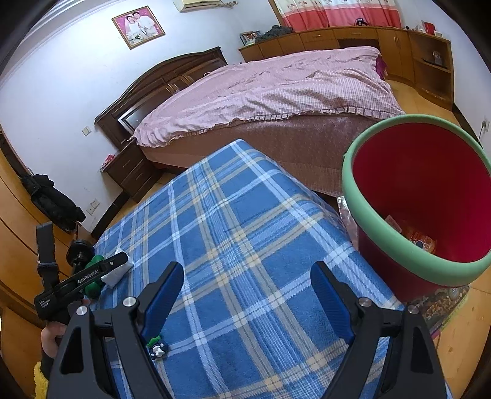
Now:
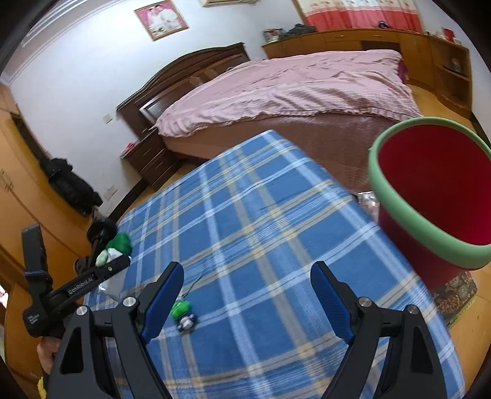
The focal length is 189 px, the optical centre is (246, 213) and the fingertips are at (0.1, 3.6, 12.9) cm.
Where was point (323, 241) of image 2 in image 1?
[290, 268]
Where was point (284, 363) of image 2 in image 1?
[253, 393]
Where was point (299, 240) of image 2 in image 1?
[264, 266]
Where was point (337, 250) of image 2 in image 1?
[304, 278]
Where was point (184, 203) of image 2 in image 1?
[153, 224]
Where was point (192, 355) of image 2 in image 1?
[167, 381]
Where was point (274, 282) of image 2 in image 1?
[239, 312]
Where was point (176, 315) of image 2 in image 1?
[149, 343]
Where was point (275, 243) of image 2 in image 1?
[239, 270]
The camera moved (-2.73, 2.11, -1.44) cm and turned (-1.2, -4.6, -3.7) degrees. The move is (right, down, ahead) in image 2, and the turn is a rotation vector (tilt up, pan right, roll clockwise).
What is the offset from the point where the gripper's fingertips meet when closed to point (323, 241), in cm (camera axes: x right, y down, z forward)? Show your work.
Same point in image 1: (290, 268)
Lens distortion: small
Without the rotation = (290, 268) rotated by (1.2, 4.6, 3.7) degrees = (302, 268)
Disparity in y = 268 − 241 = 27 px
Pixels from centre = 268 − 213 = 55 px
Depth = (focal length × move down − pixels from centre × move ahead) ÷ disparity = (189 × 2.11 − 55 × (-1.44)) ÷ 27 = (398.79 − (-79.2)) ÷ 27 = 477.99 ÷ 27 = 17.7 cm
Right of the camera ≈ 7.8 cm
Down from the camera ≈ 2.8 cm
From the fingertips = (right, down, depth) − fingertips = (7.8, 2.8, 17.7) − (0.1, 3.6, 12.9) = (7.7, -0.8, 4.8) cm
Would closing now pinch that exact spot? no
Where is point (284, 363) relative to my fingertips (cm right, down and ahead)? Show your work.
Same point in image 1: (253, 393)
Lens distortion: too large to triangulate
Estimated depth ≈ 11.8 cm
Right of the camera ≈ 3.2 cm
Down from the camera ≈ 12.5 cm
From the fingertips = (right, down, depth) − fingertips = (3.2, 12.5, 11.8) − (0.1, 3.6, 12.9) = (3.1, 8.9, -1.1) cm
Would closing now pinch that exact spot? no
